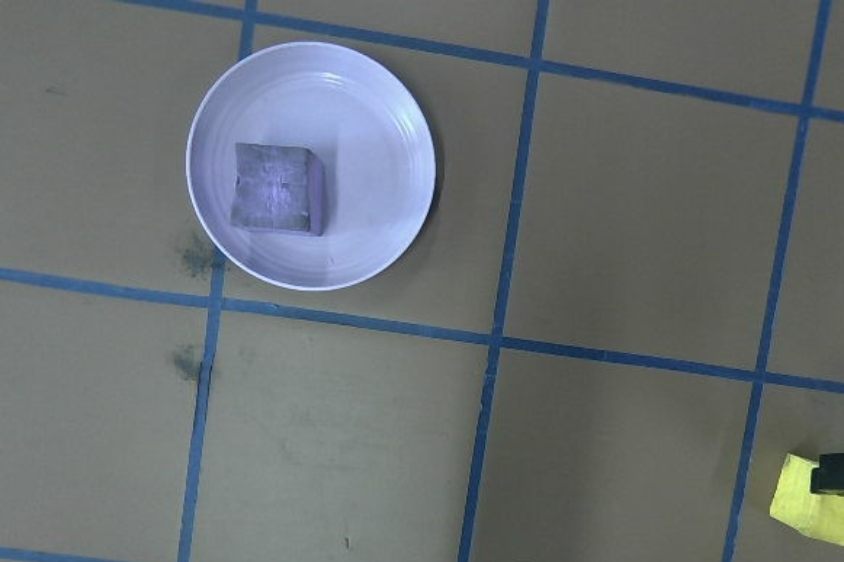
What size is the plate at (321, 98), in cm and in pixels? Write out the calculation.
Actual size: about 19.9 cm
Edges: (186, 166), (435, 166)
Apparent size = 435 - 186 = 249 px
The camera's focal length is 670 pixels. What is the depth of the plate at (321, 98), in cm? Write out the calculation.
Distance = focal length * actual size / apparent size = 670 * 19.9 / 249 = 53.5 cm
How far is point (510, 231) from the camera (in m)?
0.581
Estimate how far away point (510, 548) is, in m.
0.598
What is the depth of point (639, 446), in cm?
60.0
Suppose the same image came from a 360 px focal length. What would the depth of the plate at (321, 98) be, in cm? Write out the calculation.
Distance = focal length * actual size / apparent size = 360 * 19.9 / 249 = 28.8 cm
